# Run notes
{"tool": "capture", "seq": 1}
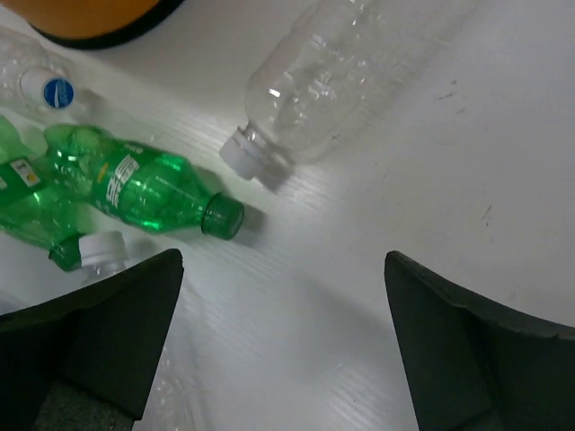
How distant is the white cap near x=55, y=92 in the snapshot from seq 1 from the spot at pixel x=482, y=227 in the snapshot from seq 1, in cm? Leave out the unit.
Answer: 33.5
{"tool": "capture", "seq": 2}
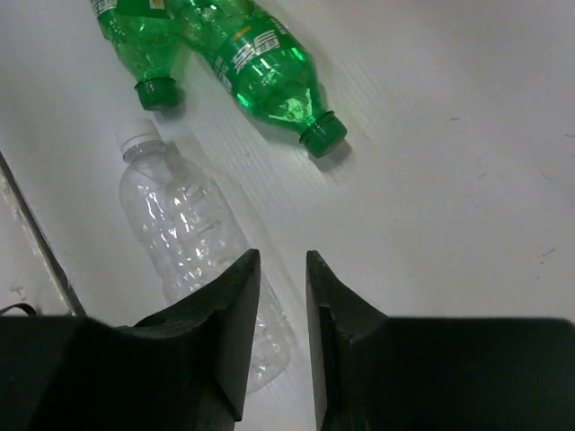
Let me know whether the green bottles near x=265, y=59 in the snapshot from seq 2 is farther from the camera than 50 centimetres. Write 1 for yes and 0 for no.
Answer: 0
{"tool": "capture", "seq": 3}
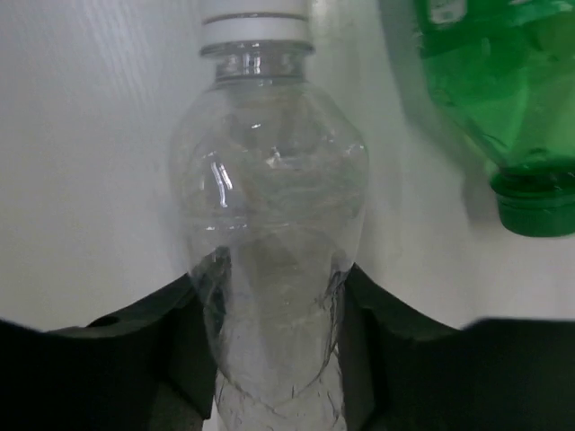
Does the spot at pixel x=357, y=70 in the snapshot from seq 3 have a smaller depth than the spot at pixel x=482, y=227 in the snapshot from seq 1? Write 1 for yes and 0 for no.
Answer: 1
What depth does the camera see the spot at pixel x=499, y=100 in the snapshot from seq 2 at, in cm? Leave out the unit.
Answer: 25.4
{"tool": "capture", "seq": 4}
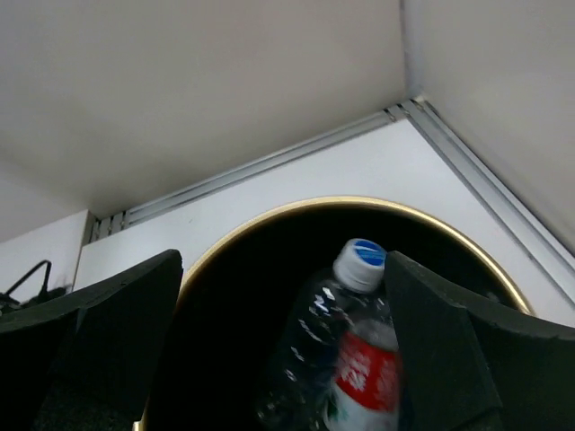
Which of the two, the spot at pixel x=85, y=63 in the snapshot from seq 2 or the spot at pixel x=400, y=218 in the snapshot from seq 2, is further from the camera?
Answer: spot at pixel x=85, y=63 in the snapshot from seq 2
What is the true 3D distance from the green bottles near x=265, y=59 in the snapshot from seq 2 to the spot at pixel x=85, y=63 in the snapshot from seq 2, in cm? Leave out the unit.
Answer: 19.4
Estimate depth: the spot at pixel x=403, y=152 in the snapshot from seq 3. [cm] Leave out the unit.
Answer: 14.4
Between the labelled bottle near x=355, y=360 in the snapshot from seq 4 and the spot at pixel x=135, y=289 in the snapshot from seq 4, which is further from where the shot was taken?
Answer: labelled bottle near x=355, y=360 in the snapshot from seq 4
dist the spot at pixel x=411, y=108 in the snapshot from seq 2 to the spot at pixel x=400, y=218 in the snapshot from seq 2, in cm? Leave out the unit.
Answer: 8.4
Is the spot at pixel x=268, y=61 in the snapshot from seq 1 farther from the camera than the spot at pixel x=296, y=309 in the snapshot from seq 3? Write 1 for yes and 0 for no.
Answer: 1
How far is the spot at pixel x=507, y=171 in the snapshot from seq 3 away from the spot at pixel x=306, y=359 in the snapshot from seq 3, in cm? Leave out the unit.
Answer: 9.8
